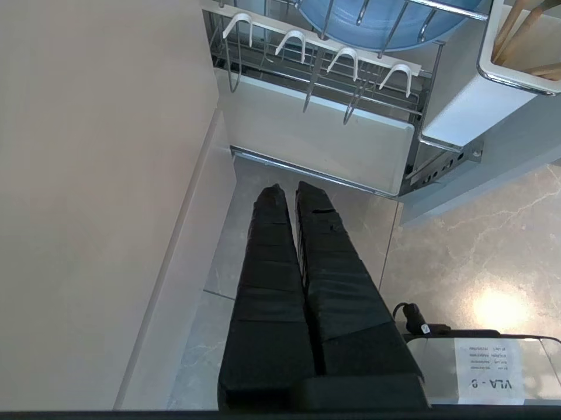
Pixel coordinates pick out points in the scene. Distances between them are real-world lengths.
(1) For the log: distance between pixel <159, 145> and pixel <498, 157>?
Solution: 0.395 m
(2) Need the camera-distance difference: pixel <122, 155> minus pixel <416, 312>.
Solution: -0.450 m
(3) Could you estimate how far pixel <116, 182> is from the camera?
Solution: 0.238 m
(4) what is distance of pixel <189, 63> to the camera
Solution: 0.319 m
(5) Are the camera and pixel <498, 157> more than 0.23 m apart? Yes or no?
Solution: Yes
